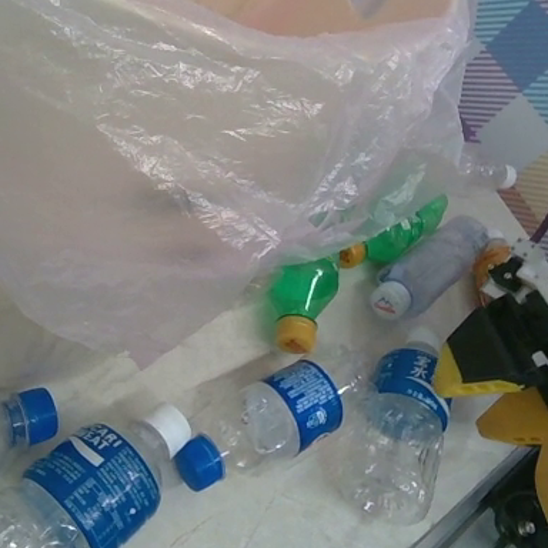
[request] If the white-capped bottle seen at (x=52, y=527) and the small bottle seen at (x=413, y=281) swapped places, which one would move rightward in the picture, the white-capped bottle seen at (x=52, y=527) or the small bottle seen at (x=413, y=281)?
[reply] the white-capped bottle
[request] Suppose a cable pulls the small bottle seen at (x=413, y=281) and the white-capped bottle seen at (x=52, y=527) toward the lens at the same speed. Does the white-capped bottle seen at (x=52, y=527) arrive first?
[reply] yes
[request] Imagine arms parked at each side of the frame. Which arm, right or left, would need to stretch less to reach the small bottle seen at (x=413, y=281)?
[reply] right
[request] Sweeping your eyes across from the right edge, would the white-capped bottle seen at (x=52, y=527) be seen before or after the midpoint?
[reply] after
